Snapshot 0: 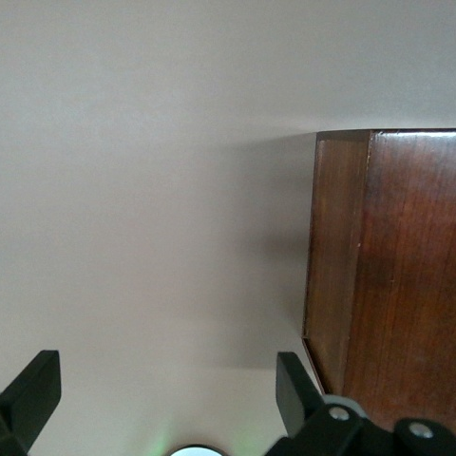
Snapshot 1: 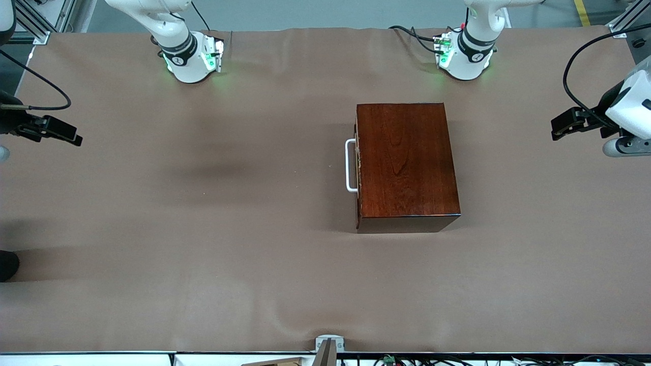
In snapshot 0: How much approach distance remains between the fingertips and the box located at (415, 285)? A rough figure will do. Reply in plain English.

Roughly 21 centimeters ahead of the tips.

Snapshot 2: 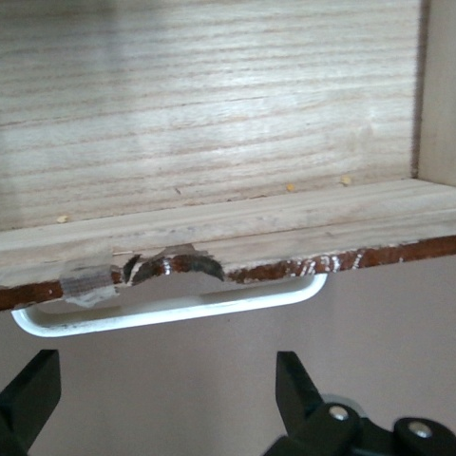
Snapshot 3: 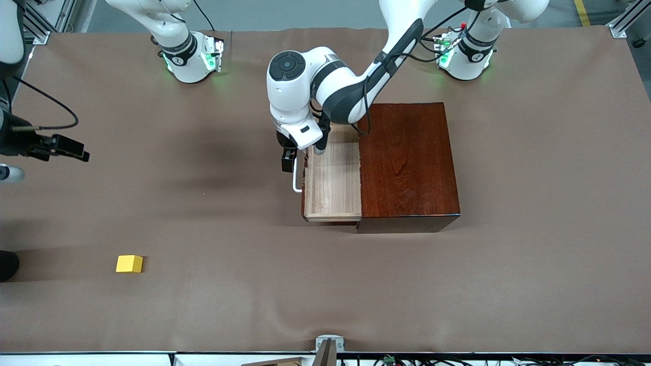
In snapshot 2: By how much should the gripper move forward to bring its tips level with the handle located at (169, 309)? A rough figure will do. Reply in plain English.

3 centimeters ahead.

